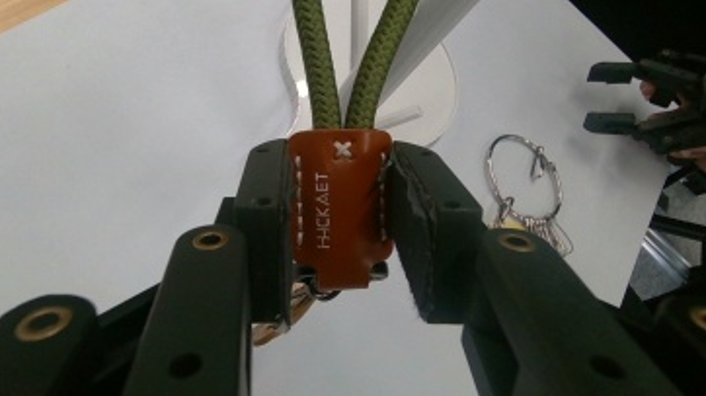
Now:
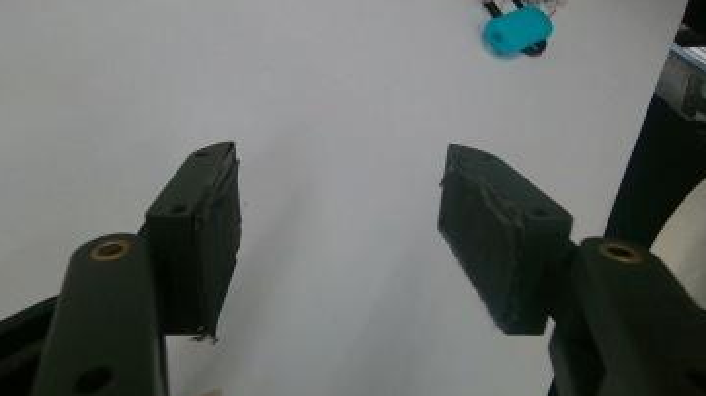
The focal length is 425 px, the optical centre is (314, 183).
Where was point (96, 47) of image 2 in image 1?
[303, 325]
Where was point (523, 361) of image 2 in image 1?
out of view
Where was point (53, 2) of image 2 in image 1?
hidden
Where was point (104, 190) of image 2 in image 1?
out of view
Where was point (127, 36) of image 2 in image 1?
[319, 314]
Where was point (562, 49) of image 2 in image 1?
hidden
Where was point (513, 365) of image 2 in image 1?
out of view
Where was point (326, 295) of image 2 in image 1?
out of view
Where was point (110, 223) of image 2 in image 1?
out of view
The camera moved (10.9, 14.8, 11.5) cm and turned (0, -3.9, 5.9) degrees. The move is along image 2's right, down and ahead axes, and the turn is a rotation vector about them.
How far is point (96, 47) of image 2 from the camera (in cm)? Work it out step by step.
Same point in image 1: (303, 325)
Lens distortion: small
With the camera's turn undone = (303, 325) rotated by (0, 3.9, -5.9) degrees = (347, 324)
Disparity in y = 324 - 47 = 277 px
Pixels from centre = 324 - 183 = 141 px
Depth = (focal length × move down - pixels from centre × move ahead) / disparity = (425 × 14.8 - 141 × 11.5) / 277 = (6290 - 1621.5) / 277 = 4668.5 / 277 = 16.9 cm
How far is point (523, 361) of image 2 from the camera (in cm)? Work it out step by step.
Same point in image 1: out of view, so can't triangulate
Estimated depth ≈ 16.6 cm
